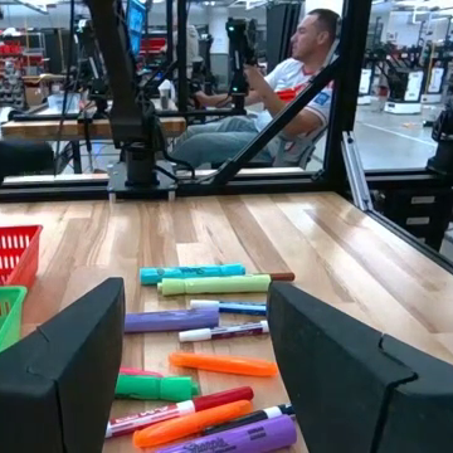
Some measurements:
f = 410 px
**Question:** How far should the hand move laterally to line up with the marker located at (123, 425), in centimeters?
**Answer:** left by 4.1

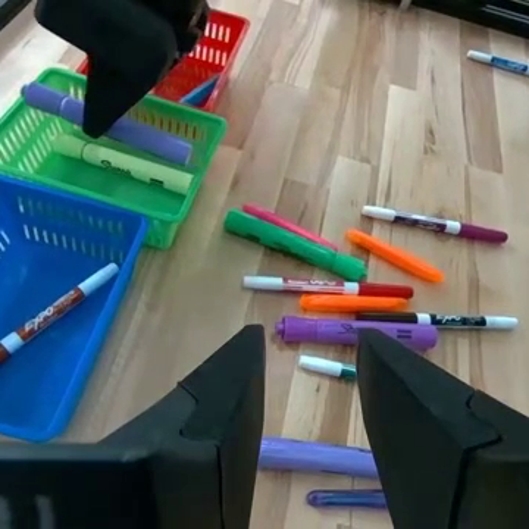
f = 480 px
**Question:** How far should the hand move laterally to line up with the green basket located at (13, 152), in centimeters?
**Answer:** left by 20.9

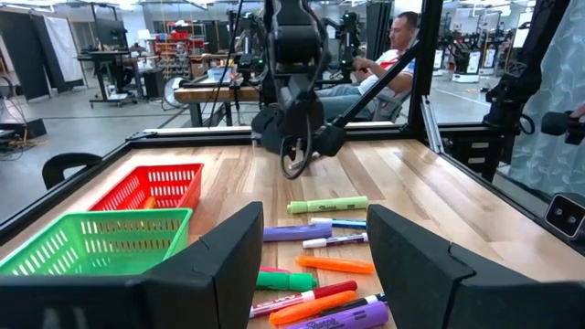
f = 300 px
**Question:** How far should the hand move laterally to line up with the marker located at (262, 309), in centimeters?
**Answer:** left by 4.1

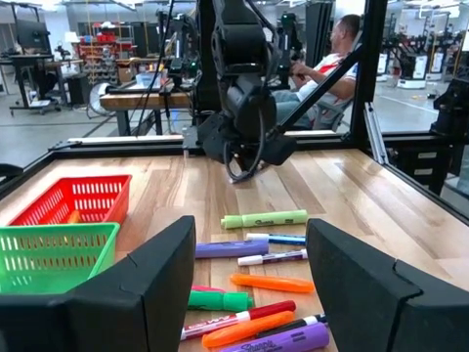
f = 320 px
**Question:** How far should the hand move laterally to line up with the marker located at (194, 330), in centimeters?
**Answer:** left by 4.1

